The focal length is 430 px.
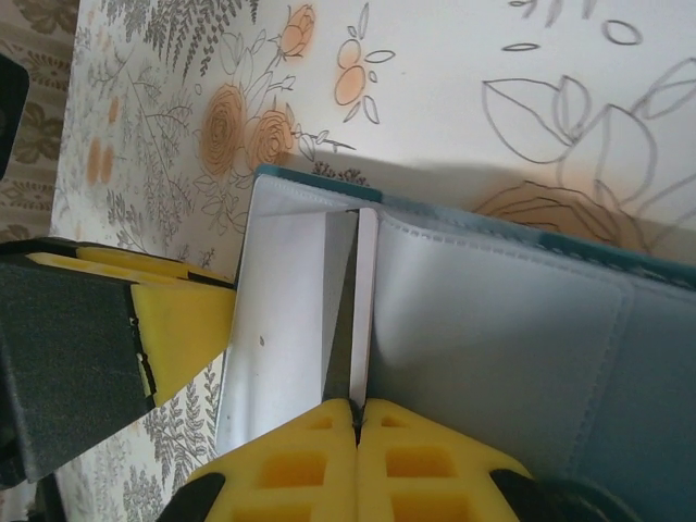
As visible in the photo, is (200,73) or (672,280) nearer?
(672,280)

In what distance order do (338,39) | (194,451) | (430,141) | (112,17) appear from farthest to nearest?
(112,17) > (194,451) > (338,39) > (430,141)

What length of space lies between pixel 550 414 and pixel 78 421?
11.5 centimetres

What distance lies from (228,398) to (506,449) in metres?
0.10

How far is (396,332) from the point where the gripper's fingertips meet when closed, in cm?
2.2

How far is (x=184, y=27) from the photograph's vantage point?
219 millimetres

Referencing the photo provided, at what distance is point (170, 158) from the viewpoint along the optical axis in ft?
0.73

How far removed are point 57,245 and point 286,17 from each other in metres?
0.12

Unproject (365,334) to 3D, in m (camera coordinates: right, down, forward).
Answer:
(0.003, 0.016, 0.092)

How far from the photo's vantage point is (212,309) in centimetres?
13.3

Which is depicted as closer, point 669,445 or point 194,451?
point 669,445

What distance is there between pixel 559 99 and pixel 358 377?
0.07m

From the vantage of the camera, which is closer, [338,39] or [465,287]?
[465,287]

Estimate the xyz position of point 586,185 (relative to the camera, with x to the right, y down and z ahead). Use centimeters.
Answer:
(4.4, -1.4, 7.9)

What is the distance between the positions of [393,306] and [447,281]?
1.4 centimetres

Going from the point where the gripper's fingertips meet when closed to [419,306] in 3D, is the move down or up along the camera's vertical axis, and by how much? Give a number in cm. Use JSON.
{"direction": "up", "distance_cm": 2.6}

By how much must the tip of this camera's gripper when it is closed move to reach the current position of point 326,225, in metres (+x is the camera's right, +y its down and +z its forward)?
(-0.007, -0.044, 0.009)

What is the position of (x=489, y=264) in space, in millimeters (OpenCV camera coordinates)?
(27, 1, 81)

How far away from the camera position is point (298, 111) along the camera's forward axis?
144mm

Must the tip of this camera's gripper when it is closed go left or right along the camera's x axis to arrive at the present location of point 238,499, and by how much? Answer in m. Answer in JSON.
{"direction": "left", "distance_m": 0.016}

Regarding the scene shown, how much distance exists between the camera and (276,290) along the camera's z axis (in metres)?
0.12

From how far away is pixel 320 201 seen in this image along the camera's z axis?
108 mm

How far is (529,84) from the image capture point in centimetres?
8.7

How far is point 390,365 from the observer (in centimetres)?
9.4

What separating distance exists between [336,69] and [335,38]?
0.01 meters

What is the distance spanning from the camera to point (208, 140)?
192mm

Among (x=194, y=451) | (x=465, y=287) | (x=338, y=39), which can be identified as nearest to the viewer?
(x=465, y=287)
